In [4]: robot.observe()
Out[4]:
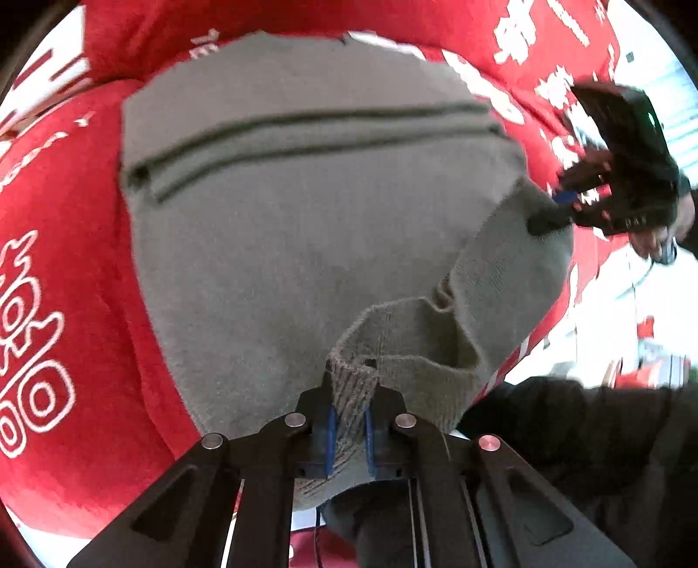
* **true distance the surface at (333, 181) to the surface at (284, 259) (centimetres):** 6.3
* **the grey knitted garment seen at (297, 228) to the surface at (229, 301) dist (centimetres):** 5.9
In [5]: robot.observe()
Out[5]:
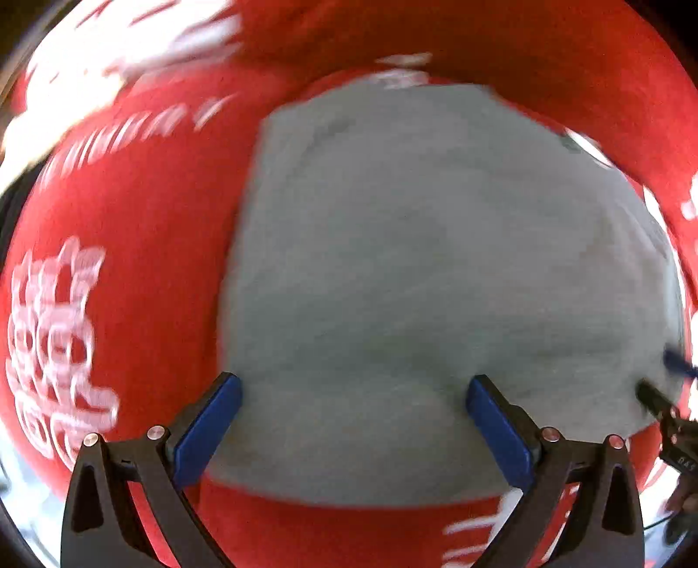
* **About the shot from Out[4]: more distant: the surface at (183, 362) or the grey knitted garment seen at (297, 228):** grey knitted garment seen at (297, 228)
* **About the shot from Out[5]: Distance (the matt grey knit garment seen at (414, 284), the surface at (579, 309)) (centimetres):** 9.8
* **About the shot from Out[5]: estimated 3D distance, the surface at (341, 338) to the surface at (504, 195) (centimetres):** 11.9
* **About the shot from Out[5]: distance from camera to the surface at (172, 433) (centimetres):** 6.7
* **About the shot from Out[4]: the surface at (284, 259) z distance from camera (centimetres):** 15.2
